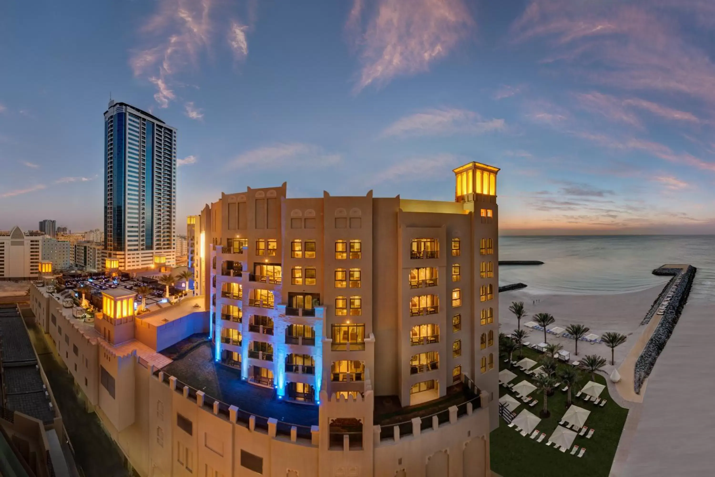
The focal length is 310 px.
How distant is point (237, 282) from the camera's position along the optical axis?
28484mm

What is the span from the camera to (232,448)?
20047 millimetres

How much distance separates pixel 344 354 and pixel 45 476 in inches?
734

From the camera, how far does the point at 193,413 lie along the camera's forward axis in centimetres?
2183

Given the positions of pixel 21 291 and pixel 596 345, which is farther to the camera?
pixel 21 291

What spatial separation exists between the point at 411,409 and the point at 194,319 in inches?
1003

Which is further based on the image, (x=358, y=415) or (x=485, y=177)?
(x=485, y=177)

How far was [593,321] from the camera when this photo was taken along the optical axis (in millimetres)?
63469

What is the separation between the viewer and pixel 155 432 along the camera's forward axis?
24.9m

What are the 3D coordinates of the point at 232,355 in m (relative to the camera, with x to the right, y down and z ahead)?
(-11.66, 10.97, 28.50)

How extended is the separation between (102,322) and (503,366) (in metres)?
47.9

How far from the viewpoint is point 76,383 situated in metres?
36.4

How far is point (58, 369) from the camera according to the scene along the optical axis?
41.9 m

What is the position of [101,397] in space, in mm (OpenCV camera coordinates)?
(-24302, 15102, 29000)

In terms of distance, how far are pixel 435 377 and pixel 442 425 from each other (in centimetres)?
399

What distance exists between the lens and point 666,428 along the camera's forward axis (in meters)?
29.9

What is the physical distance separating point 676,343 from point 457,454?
5245 cm

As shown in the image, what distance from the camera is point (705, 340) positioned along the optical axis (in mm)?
49062

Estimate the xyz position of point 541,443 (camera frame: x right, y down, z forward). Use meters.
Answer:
(16.79, 18.63, 27.81)

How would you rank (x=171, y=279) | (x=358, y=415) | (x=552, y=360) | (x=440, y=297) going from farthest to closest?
(x=171, y=279) > (x=552, y=360) > (x=440, y=297) > (x=358, y=415)

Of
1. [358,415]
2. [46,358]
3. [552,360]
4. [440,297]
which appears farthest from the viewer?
[46,358]

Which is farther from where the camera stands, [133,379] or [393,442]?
[133,379]

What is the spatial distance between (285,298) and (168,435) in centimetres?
1366
